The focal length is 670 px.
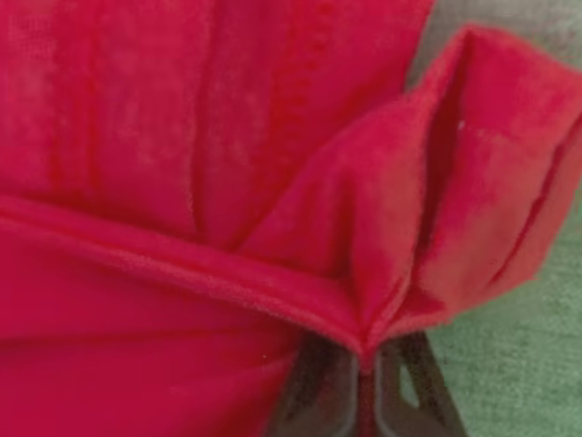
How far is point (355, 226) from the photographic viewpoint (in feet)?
0.274

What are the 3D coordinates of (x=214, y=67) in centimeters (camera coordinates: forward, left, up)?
(8.5, 0.9, 1.9)

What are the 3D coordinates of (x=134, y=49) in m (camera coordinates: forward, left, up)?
(0.084, 0.019, 0.020)

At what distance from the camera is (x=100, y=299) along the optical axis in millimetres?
93

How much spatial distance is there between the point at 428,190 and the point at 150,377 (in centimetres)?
4.5

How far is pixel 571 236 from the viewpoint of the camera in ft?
0.292

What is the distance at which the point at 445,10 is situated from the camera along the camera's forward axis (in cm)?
8.4

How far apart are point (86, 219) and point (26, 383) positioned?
26 millimetres

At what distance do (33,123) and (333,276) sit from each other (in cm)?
4.2

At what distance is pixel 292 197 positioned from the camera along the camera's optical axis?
8.5cm

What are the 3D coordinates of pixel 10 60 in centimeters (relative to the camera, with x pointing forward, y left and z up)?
(8.5, 3.4, 1.9)

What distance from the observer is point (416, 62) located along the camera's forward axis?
84 mm

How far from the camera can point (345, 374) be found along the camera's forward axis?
3.22 inches

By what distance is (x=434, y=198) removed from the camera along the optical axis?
8.3cm

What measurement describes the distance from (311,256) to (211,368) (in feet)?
0.071

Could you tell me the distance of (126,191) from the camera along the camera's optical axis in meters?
0.089

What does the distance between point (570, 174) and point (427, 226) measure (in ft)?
0.061

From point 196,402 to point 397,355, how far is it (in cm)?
2.9
